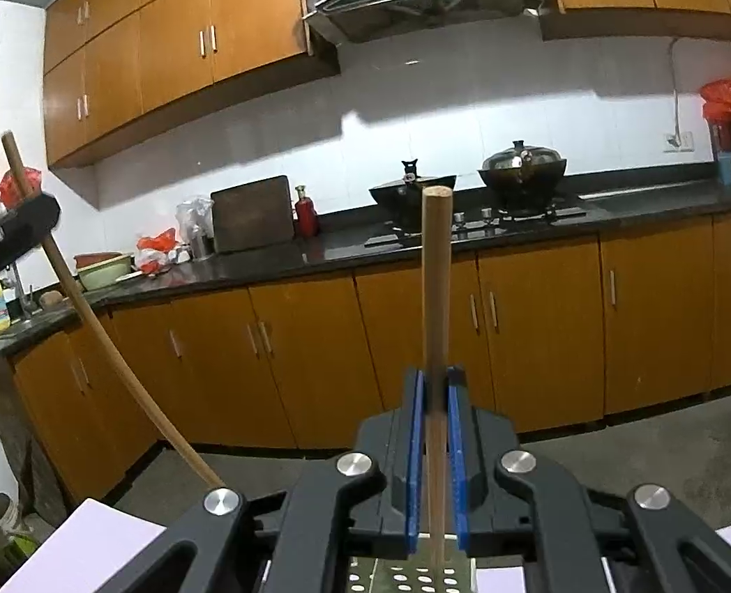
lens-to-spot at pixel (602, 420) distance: 136 centimetres
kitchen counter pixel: (576, 223)
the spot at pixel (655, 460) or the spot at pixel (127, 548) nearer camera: the spot at pixel (127, 548)
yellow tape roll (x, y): yellow tape roll not found
